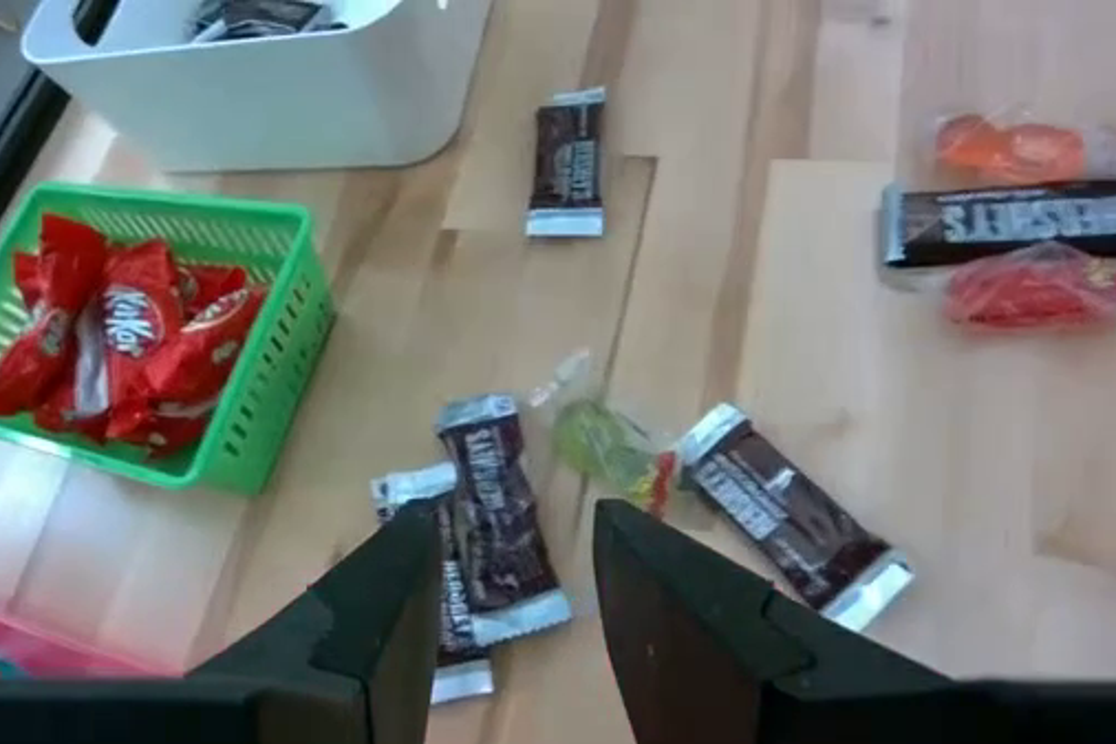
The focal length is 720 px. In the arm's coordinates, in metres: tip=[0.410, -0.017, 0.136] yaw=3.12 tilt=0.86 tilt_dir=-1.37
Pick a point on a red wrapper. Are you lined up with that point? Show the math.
Red wrapper: pixel (29, 372)
Going straight down, the gripper lands at: (594, 657)
Offset right in the picture ≈ -0.210 m
Offset up in the picture ≈ 0.109 m
Picture right, in the arm's axes = (cos(yaw), sin(yaw)) = (cos(3.12), sin(3.12)) = (-1.000, 0.022)
Picture up, in the arm's axes = (-sin(yaw), cos(yaw)) = (-0.022, -1.000)
Move = offset right · picture right + offset up · picture up = -0.210 · (-1.000, 0.022) + 0.109 · (-0.022, -1.000) = (0.208, -0.114) m
Target = tip + move = (0.410, -0.017) + (0.208, -0.114) = (0.618, -0.131) m
Distance to move = √(0.208² + (-0.114)²) = 0.237 m
Lined up (within 0.02 m)? 0.237 ≥ 0.02, so no
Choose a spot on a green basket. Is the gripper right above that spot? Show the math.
Green basket: pixel (219, 230)
Going straight down, the gripper lands at: (594, 657)
Offset right in the picture ≈ -0.131 m
Offset up in the picture ≈ 0.162 m
Picture right, in the arm's axes = (cos(yaw), sin(yaw)) = (cos(3.12), sin(3.12)) = (-1.000, 0.022)
Picture up, in the arm's axes = (-sin(yaw), cos(yaw)) = (-0.022, -1.000)
Move = offset right · picture right + offset up · picture up = -0.131 · (-1.000, 0.022) + 0.162 · (-0.022, -1.000) = (0.127, -0.165) m
Target = tip + move = (0.410, -0.017) + (0.127, -0.165) = (0.537, -0.182) m
Distance to move = √(0.127² + (-0.165)²) = 0.208 m
Lined up (within 0.02 m)? 0.208 ≥ 0.02, so no
